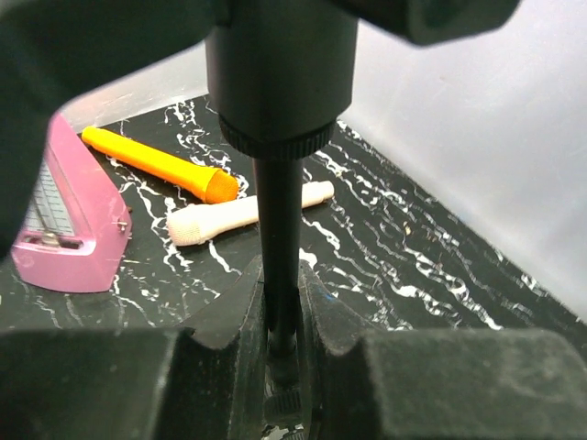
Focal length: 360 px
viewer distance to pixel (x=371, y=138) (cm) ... 64.2
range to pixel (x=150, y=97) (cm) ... 57.2
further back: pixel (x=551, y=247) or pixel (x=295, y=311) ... pixel (x=551, y=247)
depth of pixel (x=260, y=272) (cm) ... 12.3
